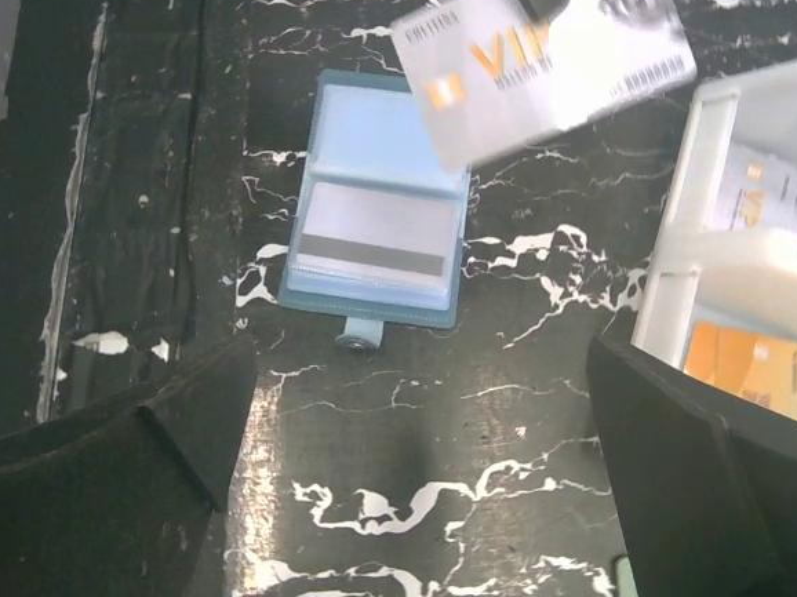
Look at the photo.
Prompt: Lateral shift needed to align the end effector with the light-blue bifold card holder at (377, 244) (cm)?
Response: Left: 2.7 centimeters

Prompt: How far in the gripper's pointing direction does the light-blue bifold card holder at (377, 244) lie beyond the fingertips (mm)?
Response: 160 millimeters

